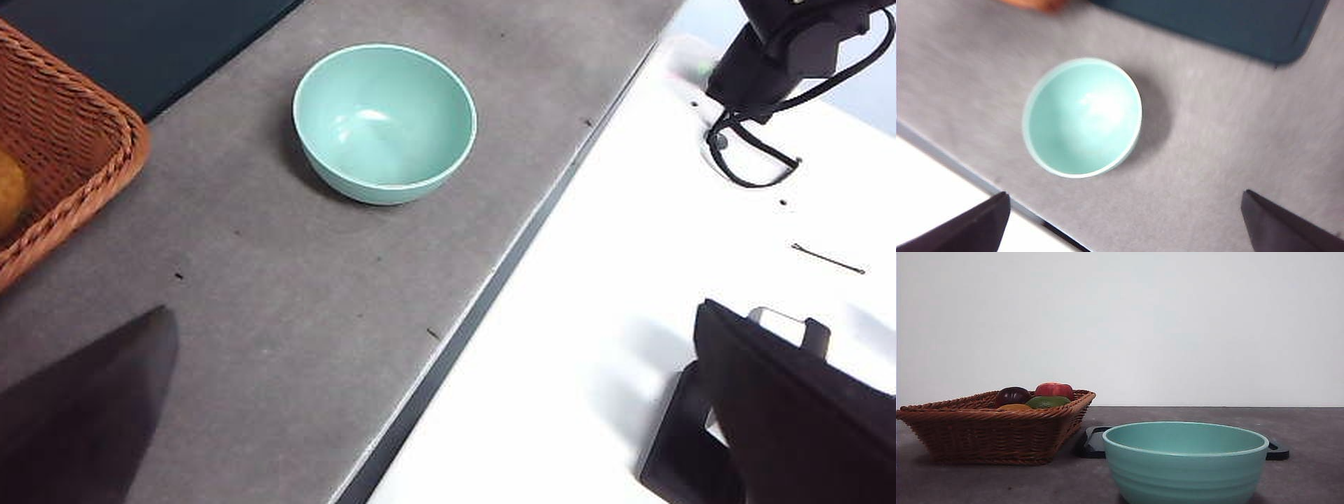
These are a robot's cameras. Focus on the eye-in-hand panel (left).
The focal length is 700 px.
Operator: How wide does the bowl at pixel (385, 120) measure? Answer in a sentence.
Robot: The estimated width of the bowl at pixel (385, 120) is 12.2cm.
Operator: camera to the bowl at pixel (385, 120) distance pls
Answer in a sentence.
Robot: The bowl at pixel (385, 120) appears at a camera distance of 51.4cm.
Operator: Taking depth into account, what's the distance between the bowl at pixel (385, 120) and the basket at pixel (43, 155)? Answer in a sentence.
Robot: The Euclidean distance from the bowl at pixel (385, 120) to the basket at pixel (43, 155) measures 22.2cm.
